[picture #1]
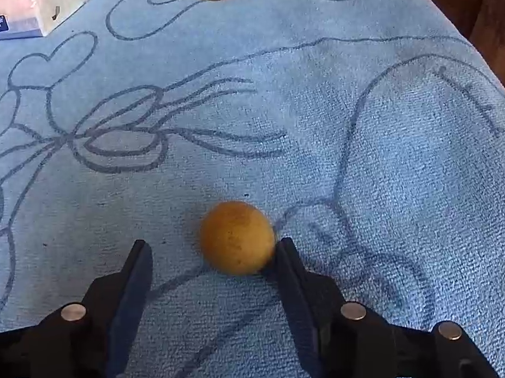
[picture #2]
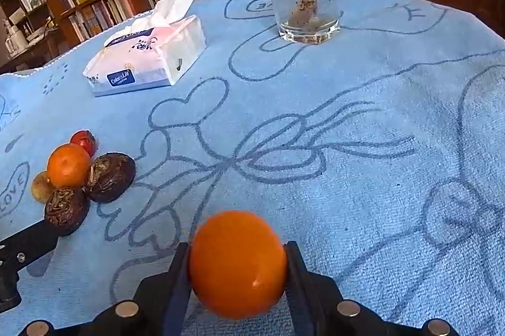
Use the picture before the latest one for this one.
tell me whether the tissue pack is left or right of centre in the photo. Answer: left
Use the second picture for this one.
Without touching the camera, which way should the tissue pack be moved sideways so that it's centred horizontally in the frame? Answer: right
